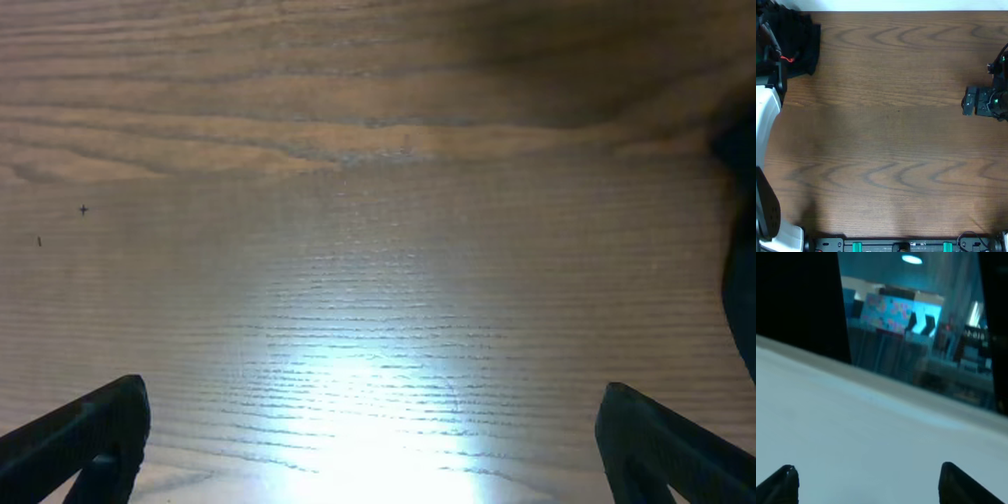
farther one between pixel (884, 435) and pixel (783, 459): pixel (783, 459)
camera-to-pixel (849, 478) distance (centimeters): 38
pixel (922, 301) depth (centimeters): 38
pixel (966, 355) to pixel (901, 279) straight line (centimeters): 15
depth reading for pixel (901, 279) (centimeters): 39
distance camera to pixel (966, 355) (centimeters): 37
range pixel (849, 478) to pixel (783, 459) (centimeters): 12
